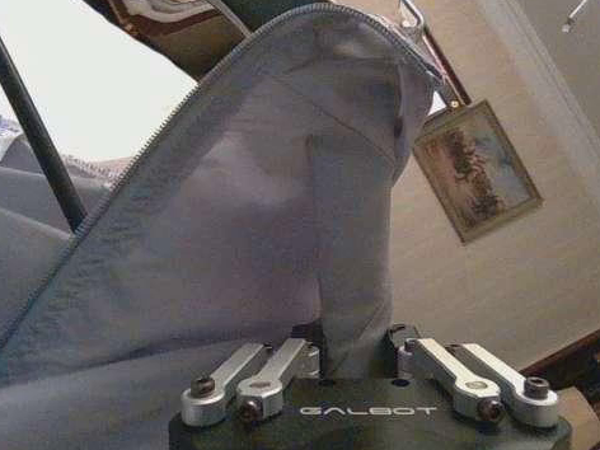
depth to point (x=582, y=193) = 3.34 metres
point (x=453, y=252) depth estimate = 3.47 metres
distance camera to point (x=98, y=79) = 0.89 metres
point (x=421, y=181) depth = 3.49 metres
point (x=98, y=79) / point (x=518, y=304) distance = 3.26 metres
